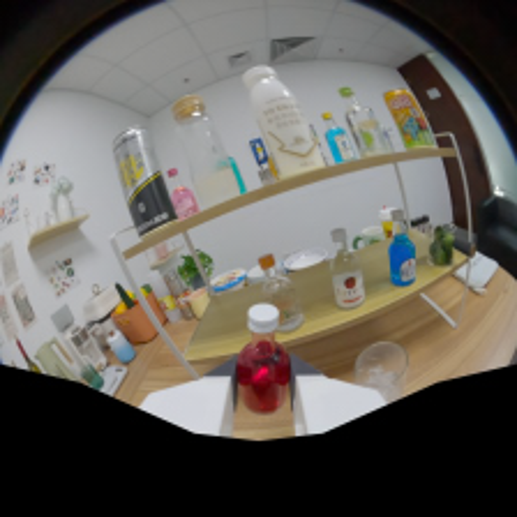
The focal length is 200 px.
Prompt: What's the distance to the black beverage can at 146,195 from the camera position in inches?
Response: 7.5

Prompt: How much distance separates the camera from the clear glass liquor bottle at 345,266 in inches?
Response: 8.4

